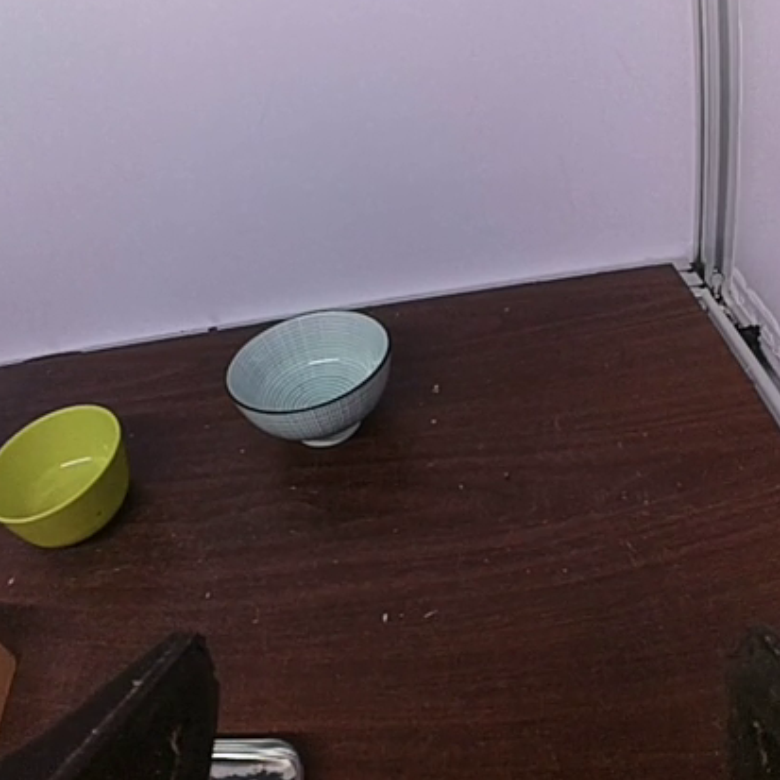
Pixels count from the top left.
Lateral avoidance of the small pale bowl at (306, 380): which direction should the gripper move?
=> right
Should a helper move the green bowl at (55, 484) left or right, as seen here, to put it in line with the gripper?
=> right
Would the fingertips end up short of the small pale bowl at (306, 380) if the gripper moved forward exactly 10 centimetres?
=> yes
